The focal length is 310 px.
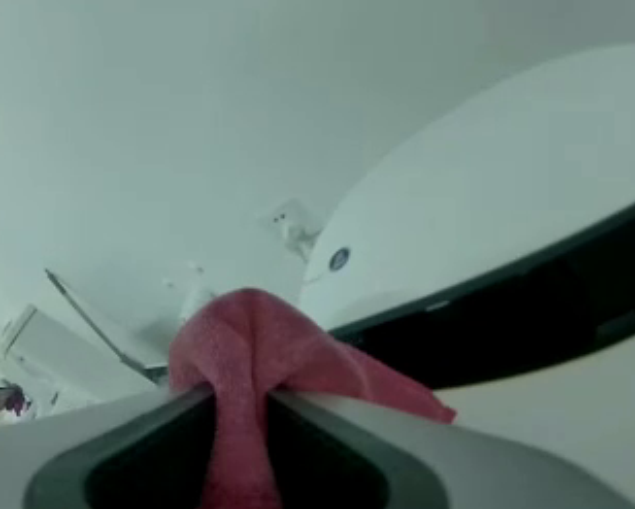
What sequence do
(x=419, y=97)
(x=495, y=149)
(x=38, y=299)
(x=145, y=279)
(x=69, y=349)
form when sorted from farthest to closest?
(x=38, y=299), (x=145, y=279), (x=69, y=349), (x=419, y=97), (x=495, y=149)

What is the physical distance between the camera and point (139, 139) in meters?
0.436

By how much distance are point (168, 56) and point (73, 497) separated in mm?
460

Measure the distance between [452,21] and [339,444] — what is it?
39.1cm

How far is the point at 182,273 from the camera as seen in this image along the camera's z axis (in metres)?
0.692

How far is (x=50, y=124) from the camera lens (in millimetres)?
415

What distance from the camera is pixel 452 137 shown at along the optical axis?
252 millimetres

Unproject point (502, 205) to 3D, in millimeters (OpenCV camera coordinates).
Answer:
(105, -26, 171)

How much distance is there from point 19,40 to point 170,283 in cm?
63.0

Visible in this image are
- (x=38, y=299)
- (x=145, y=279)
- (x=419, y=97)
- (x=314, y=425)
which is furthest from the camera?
(x=38, y=299)

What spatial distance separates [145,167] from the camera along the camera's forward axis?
0.479 m

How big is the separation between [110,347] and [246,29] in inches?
44.81

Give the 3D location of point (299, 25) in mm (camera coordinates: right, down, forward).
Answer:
(-8, -259, 307)

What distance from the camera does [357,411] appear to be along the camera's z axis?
3.72 inches

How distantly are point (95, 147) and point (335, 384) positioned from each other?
58.0cm

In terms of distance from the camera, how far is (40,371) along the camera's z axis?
1.760 feet

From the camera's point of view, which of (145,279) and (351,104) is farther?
(145,279)

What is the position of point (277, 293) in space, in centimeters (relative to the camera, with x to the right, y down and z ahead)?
(-8.8, 8.9, 69.3)

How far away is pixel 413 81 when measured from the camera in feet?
1.121

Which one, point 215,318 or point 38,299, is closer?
point 215,318

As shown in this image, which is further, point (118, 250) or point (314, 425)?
point (118, 250)

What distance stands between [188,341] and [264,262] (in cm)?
51.6

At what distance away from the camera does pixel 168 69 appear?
1.149ft
